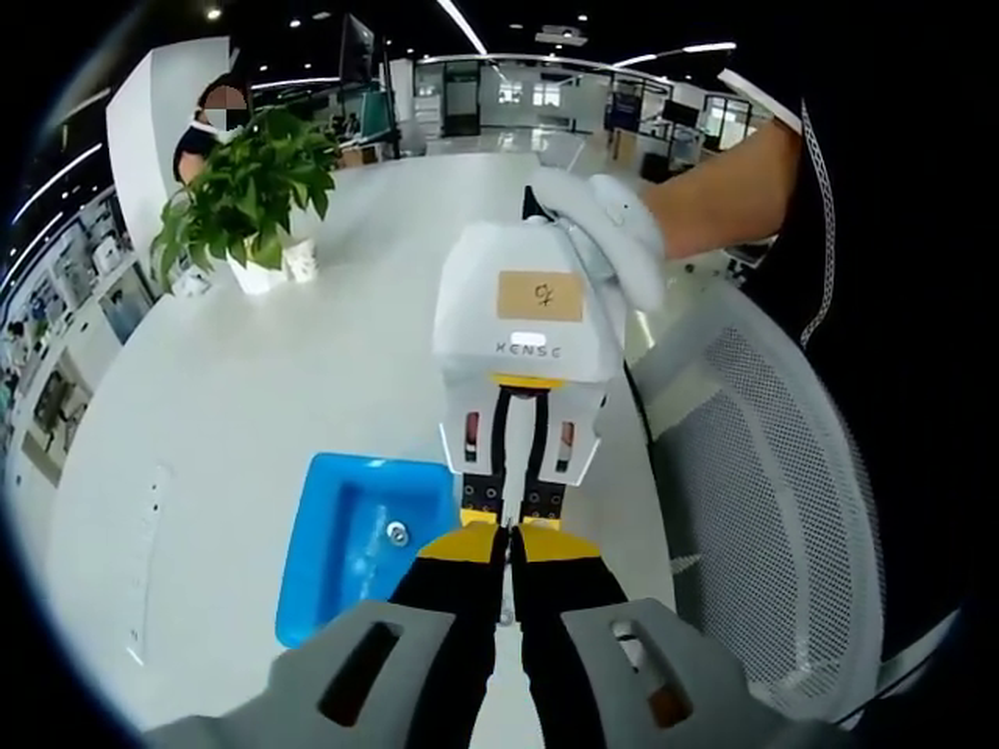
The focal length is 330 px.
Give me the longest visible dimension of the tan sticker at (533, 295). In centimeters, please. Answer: Approx. 2.5 centimeters.
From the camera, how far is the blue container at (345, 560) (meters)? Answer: Approx. 0.223 meters.
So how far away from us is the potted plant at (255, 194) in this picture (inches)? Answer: Approx. 11.7 inches.
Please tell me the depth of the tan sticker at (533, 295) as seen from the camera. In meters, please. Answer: Approx. 0.094 meters.
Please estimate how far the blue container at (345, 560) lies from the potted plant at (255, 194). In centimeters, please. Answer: Approx. 45.9 centimeters.
